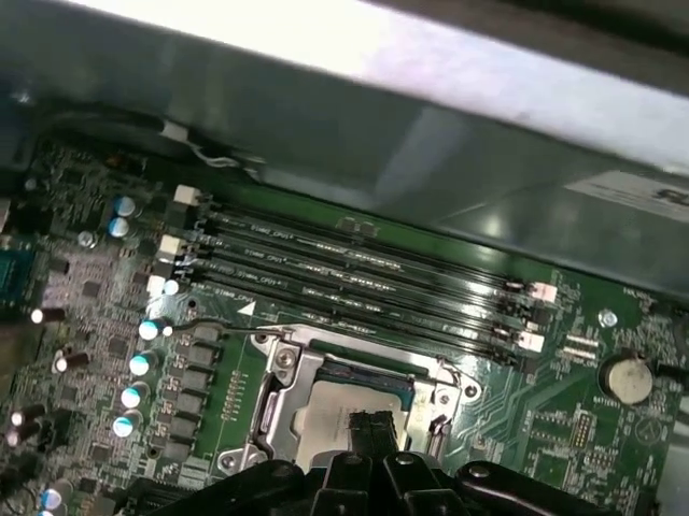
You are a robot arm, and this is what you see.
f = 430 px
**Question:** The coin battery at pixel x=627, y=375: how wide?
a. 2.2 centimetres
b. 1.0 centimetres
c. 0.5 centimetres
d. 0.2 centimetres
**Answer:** a.

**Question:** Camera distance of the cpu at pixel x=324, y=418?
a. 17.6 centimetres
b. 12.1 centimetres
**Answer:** a.

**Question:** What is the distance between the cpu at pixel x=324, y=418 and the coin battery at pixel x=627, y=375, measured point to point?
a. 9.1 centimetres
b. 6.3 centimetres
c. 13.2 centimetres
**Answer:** c.

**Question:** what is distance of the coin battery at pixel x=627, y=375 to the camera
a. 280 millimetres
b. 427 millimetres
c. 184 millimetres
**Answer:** c.

